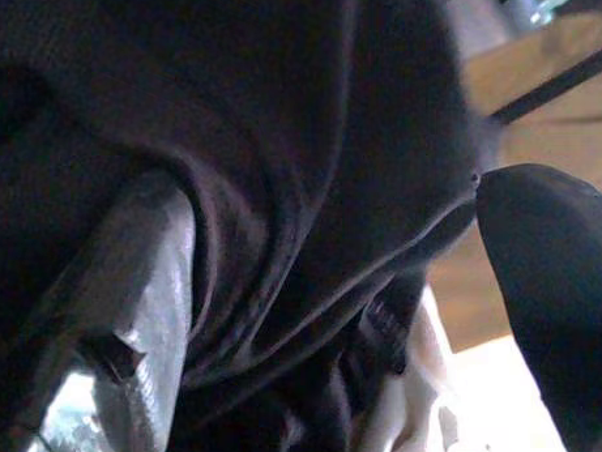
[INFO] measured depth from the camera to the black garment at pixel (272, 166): 101 millimetres
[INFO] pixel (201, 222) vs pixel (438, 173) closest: Pixel (201, 222)
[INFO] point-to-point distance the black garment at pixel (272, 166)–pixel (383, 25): 38 millimetres
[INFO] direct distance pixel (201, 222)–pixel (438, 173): 54 millimetres
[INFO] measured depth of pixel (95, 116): 84 millimetres
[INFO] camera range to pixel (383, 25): 108 millimetres
